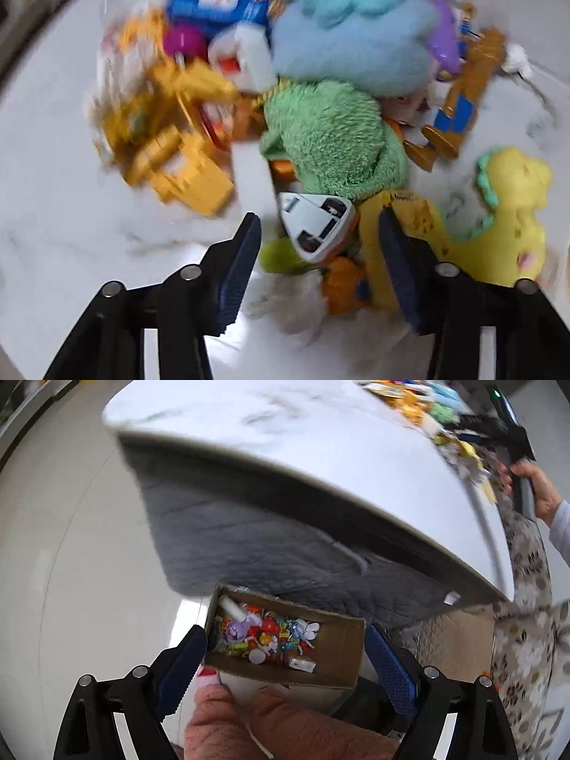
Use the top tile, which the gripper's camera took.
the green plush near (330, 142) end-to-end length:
7.5 centimetres
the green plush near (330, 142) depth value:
11.9 centimetres
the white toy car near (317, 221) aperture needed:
3.1 centimetres
